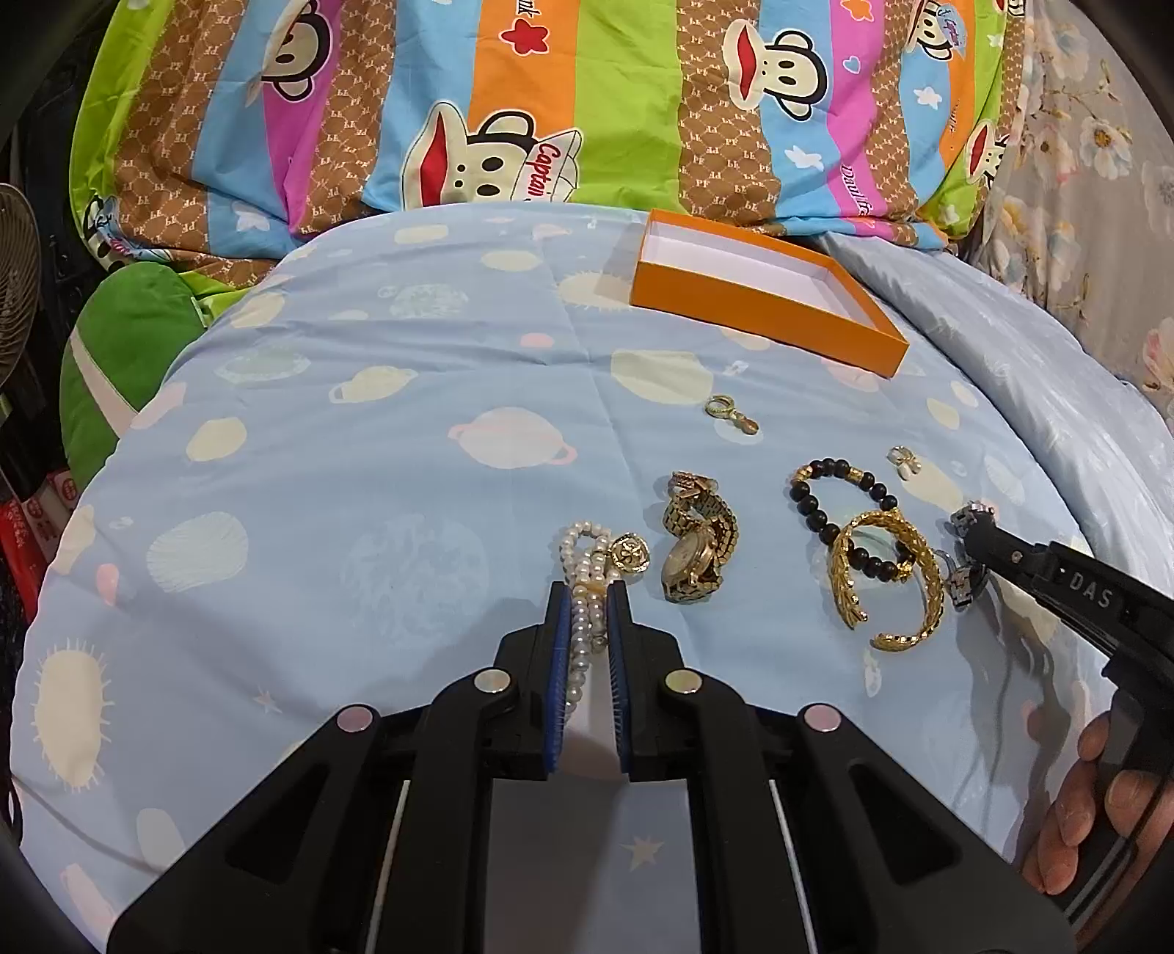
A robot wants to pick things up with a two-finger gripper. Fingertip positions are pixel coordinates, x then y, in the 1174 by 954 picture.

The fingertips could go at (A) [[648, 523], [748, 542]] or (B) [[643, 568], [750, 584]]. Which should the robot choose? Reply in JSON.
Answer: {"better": "A", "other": "slips"}

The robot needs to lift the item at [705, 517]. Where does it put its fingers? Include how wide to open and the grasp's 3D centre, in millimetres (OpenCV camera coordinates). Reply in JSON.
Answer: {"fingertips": [[635, 523], [759, 541]], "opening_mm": 48, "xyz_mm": [41, 20, 158]}

